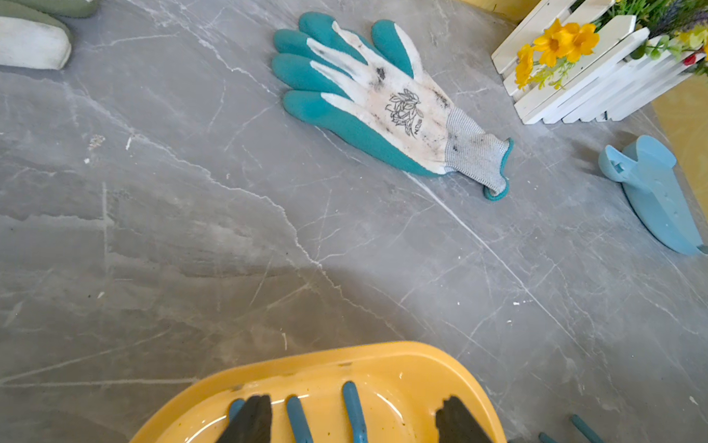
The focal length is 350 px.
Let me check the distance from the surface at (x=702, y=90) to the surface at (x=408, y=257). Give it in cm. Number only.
61.3
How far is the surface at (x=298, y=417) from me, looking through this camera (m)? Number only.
0.186
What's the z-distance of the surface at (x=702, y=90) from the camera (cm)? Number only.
54.5
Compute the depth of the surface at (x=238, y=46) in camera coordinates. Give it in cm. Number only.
26.8
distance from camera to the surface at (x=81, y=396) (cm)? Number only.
16.0
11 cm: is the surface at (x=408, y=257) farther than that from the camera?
Yes.
